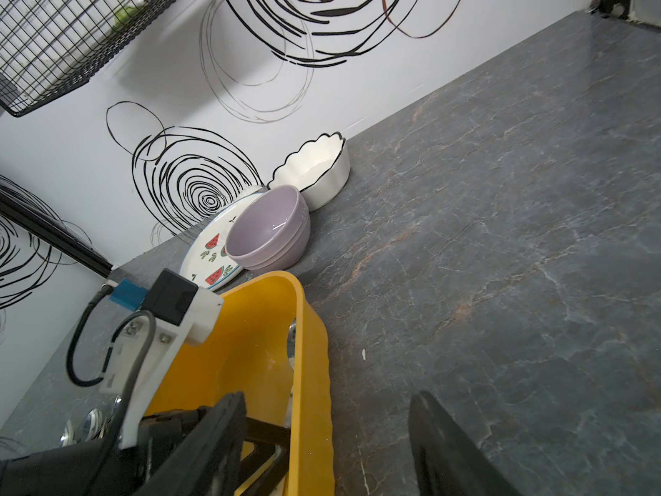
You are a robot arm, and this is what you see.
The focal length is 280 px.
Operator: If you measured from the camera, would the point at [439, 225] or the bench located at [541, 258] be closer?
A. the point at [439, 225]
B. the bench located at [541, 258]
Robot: B. the bench located at [541, 258]
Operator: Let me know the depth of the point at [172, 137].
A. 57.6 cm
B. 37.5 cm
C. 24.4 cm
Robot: A. 57.6 cm
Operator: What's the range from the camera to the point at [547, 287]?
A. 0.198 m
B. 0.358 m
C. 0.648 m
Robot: A. 0.198 m
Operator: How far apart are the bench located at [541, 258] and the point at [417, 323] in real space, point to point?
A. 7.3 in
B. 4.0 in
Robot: B. 4.0 in
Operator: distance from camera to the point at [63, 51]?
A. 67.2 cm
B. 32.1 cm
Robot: B. 32.1 cm
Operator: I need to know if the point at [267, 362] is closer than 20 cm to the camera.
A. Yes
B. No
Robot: B. No
